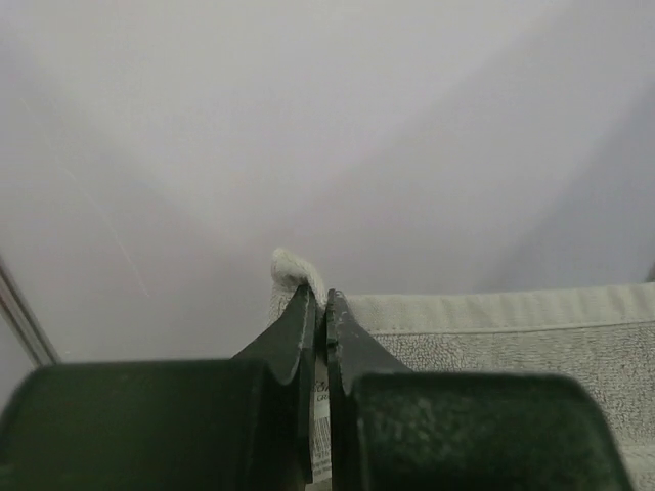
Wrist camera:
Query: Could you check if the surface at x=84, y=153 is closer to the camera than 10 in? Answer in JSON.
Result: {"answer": false}
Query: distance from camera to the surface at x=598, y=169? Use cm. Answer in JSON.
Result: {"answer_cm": 64.8}
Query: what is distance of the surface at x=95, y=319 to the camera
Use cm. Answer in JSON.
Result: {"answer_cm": 75.5}
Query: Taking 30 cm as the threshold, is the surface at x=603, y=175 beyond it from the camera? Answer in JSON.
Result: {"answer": true}
